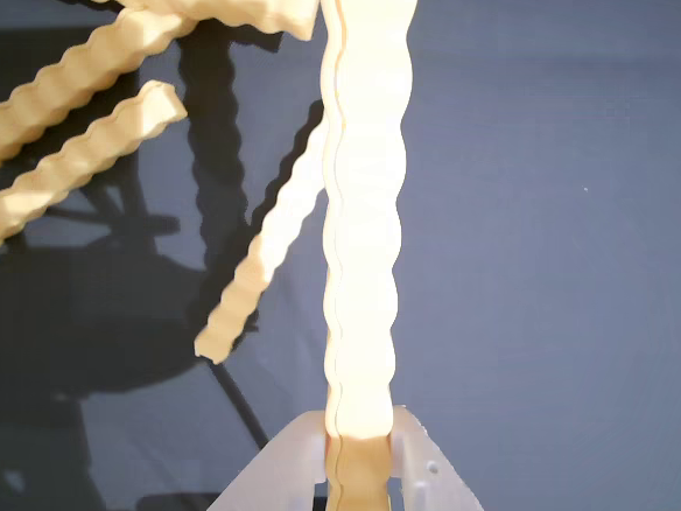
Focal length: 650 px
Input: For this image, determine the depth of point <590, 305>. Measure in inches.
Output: It's about 7.7 inches away.
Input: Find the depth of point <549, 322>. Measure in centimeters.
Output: Roughly 19.8 centimeters.
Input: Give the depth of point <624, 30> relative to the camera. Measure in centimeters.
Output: It's roughly 17.6 centimeters from the lens.
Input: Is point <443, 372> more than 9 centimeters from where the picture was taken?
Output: yep
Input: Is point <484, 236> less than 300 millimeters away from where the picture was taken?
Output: yep
